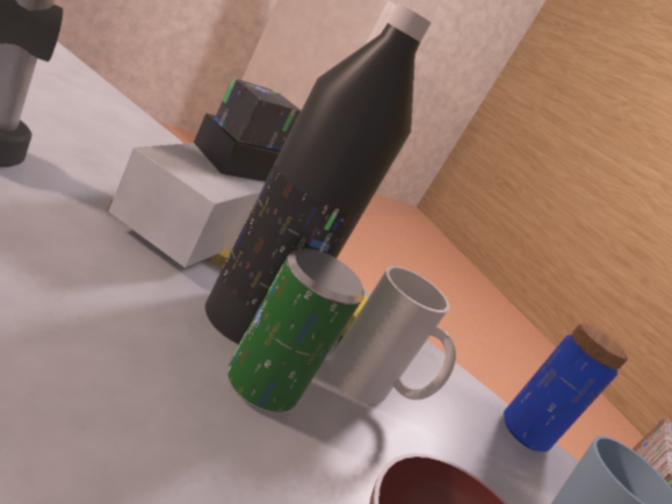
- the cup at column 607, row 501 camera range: 0.443 metres
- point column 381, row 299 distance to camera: 0.493 metres
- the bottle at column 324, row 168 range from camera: 0.433 metres
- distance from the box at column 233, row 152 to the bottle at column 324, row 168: 0.171 metres
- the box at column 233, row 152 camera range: 0.569 metres
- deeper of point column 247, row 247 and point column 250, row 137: point column 250, row 137
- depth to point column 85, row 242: 0.517 metres
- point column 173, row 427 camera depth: 0.387 metres
